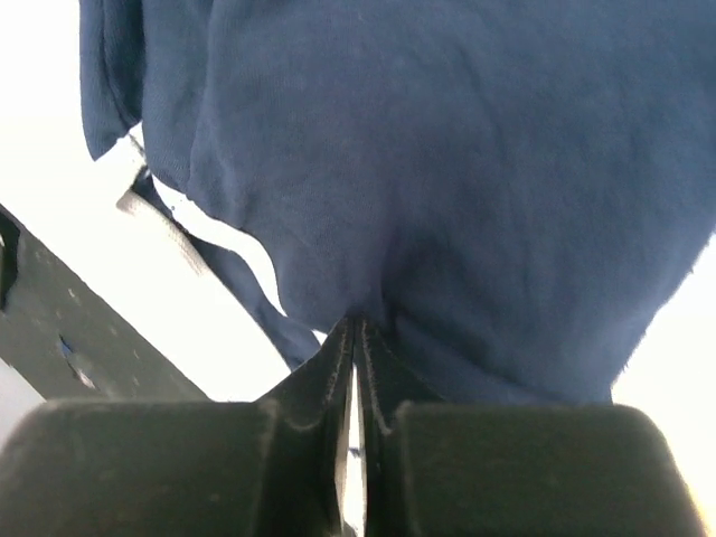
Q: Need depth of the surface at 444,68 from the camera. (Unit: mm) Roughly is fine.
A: Relative to the camera, the surface at 444,68 sits at a depth of 106 mm.
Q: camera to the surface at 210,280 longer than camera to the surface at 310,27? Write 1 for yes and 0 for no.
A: 1
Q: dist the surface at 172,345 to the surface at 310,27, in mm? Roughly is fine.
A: The direct distance between the surface at 172,345 and the surface at 310,27 works out to 152 mm.
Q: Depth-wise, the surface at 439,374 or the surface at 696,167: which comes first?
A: Depth-wise, of the surface at 439,374 and the surface at 696,167, the nearer is the surface at 696,167.
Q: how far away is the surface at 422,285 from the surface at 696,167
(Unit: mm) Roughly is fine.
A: The direct distance between the surface at 696,167 and the surface at 422,285 works out to 68 mm.
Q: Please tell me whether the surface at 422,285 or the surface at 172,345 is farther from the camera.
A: Comparing the surface at 422,285 with the surface at 172,345, the object at greater depth is the surface at 172,345.
